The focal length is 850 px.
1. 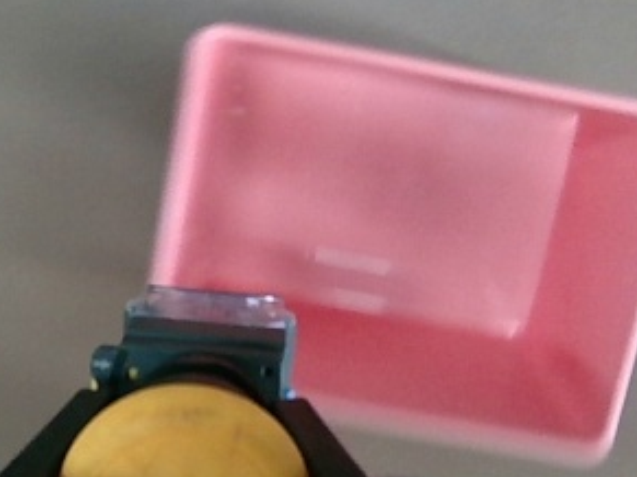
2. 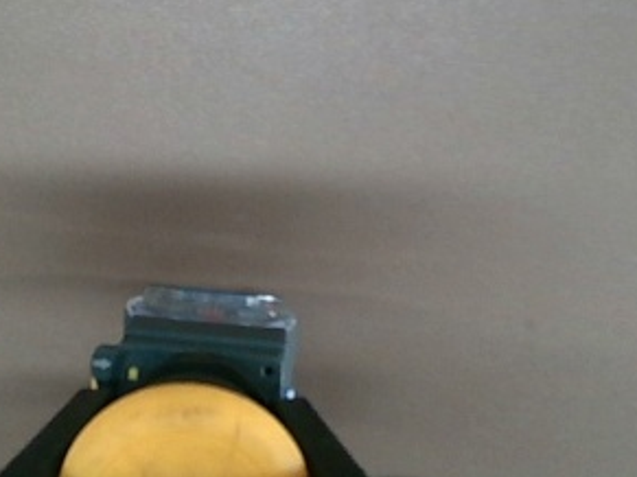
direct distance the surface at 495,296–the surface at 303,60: 8.0 cm
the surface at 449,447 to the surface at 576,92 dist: 10.0 cm
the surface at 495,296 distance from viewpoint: 23.1 cm
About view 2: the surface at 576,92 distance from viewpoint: 22.3 cm
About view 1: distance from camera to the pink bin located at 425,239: 31.7 cm
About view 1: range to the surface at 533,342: 32.2 cm
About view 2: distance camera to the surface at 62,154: 21.4 cm
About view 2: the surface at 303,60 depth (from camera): 21.5 cm
